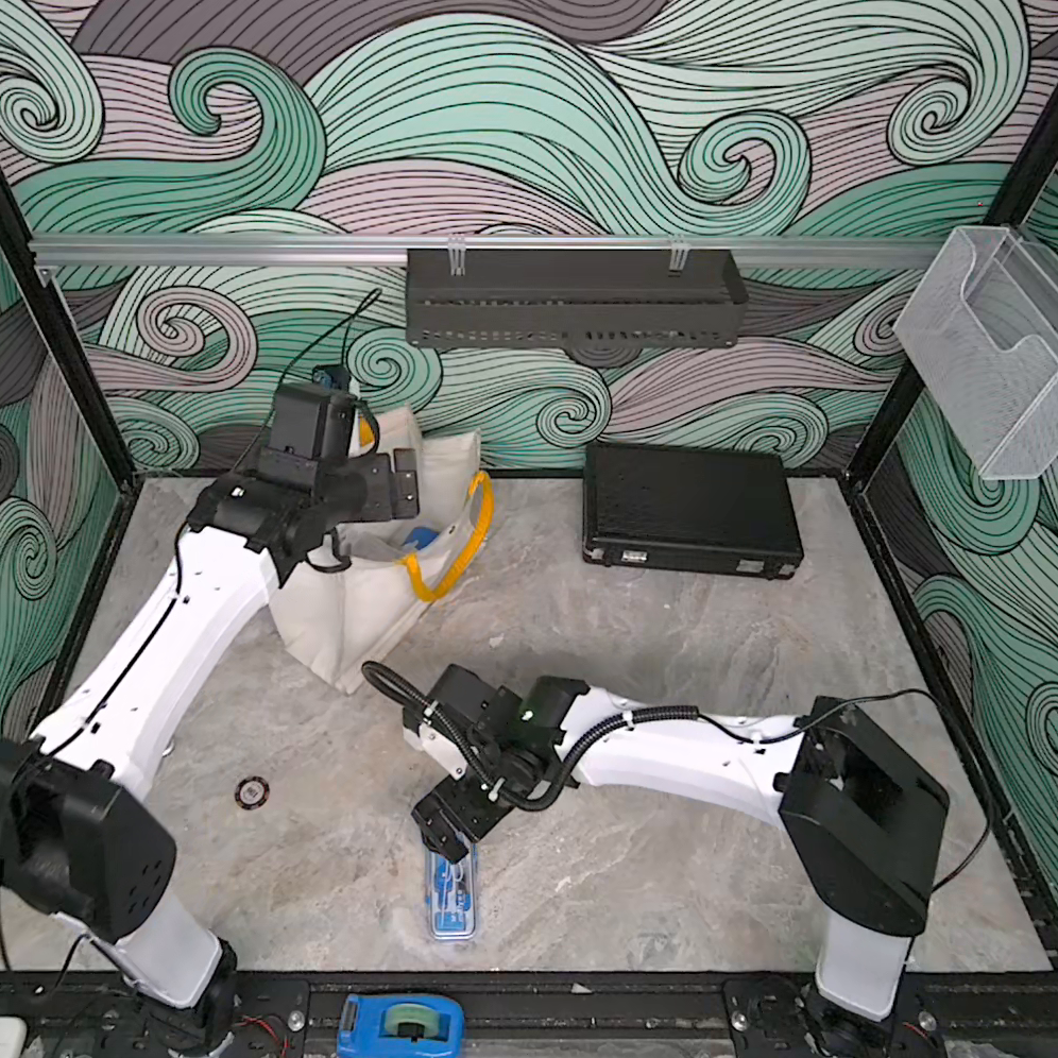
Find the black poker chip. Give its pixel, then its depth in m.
(253, 792), 0.900 m
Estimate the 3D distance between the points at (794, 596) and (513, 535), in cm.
40.5
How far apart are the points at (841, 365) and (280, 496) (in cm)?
92.3
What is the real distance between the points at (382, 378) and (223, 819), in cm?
63.9
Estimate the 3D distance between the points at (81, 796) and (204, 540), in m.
0.185
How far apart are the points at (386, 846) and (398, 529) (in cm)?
45.4
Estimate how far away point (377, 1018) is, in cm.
72.4
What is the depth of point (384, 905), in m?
0.823
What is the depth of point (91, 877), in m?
0.438
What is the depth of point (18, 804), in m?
0.434
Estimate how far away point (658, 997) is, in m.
0.769
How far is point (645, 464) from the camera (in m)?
1.198
